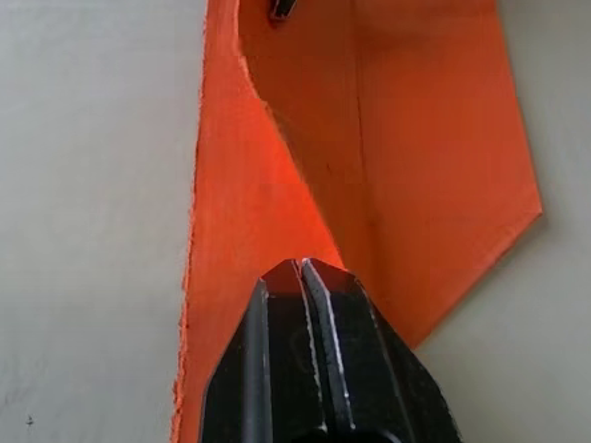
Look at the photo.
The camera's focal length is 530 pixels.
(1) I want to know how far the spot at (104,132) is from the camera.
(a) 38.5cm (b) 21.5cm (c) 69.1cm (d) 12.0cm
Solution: d
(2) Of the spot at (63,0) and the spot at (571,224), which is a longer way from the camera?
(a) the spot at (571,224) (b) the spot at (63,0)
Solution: b
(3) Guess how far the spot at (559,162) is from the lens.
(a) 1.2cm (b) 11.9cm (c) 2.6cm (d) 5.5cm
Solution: b
